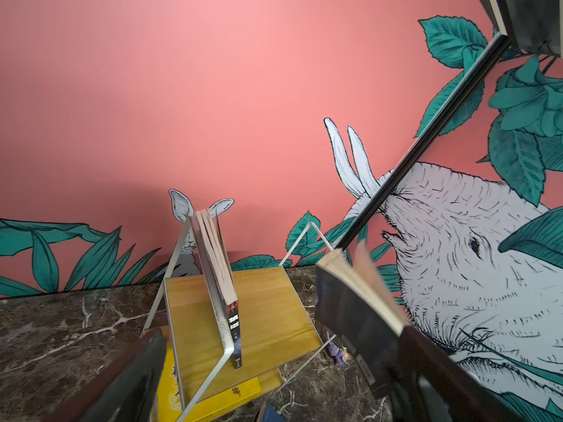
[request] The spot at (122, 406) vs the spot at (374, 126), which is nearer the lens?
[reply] spot at (122, 406)
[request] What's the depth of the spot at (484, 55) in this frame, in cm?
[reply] 70.7
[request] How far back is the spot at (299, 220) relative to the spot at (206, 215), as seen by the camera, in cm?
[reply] 49.6
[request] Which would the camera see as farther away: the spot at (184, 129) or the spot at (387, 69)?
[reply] spot at (387, 69)
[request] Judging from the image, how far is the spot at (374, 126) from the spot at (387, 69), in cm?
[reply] 14.9
